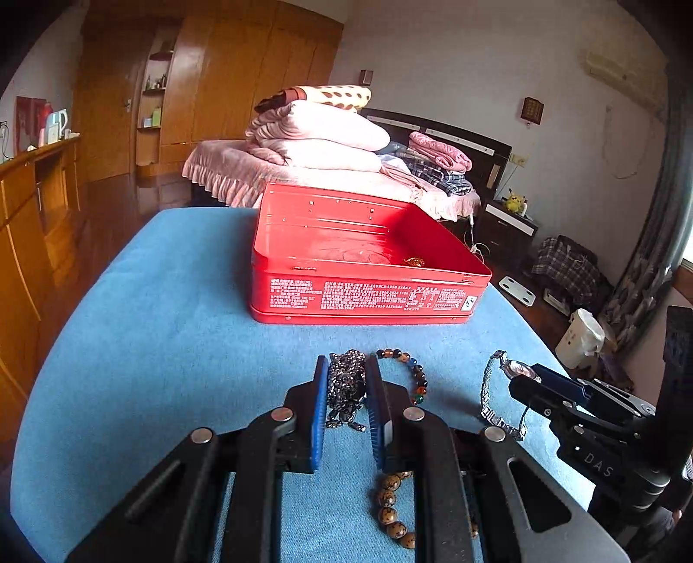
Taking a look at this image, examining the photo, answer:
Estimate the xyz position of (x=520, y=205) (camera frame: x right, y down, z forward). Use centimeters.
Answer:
(141.4, -73.0, 173.4)

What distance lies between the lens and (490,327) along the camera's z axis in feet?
0.976

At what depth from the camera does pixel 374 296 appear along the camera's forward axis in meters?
0.236

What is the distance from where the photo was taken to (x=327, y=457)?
144mm

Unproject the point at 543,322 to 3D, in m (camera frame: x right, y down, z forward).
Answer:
(1.296, 0.180, 1.399)

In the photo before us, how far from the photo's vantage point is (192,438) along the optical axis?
0.200ft

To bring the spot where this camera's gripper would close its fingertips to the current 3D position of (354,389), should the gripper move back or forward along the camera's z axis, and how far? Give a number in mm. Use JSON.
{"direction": "back", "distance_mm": 18}

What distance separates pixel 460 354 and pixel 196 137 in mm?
3460

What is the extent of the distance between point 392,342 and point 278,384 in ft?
0.369

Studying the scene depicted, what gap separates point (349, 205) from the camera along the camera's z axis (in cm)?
41.0

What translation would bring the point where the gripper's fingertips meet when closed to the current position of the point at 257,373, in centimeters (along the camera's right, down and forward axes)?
(-6.6, 2.4, 5.4)

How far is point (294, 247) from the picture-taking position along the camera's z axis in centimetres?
35.2

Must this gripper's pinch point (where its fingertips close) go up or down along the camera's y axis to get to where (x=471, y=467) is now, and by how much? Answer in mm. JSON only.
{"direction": "down", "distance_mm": 16}

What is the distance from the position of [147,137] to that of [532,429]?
12.356ft

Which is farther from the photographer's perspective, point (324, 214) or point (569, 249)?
point (569, 249)

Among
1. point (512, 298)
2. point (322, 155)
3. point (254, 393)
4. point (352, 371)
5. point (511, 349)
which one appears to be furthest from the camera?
point (512, 298)

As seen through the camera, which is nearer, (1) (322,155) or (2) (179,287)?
(2) (179,287)

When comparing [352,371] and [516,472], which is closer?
[516,472]

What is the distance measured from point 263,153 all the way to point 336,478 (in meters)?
1.313

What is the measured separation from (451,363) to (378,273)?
111 mm

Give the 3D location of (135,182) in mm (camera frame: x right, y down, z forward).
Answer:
(-2518, -1346, 2224)

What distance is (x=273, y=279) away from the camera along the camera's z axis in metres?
0.202

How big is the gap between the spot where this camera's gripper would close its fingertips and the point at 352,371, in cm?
1.1

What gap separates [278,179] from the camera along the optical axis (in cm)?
98.2

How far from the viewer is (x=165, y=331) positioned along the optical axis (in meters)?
0.190

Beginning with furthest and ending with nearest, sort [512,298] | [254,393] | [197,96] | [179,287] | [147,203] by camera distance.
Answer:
1. [197,96]
2. [147,203]
3. [512,298]
4. [179,287]
5. [254,393]

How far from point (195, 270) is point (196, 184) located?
203.7 centimetres
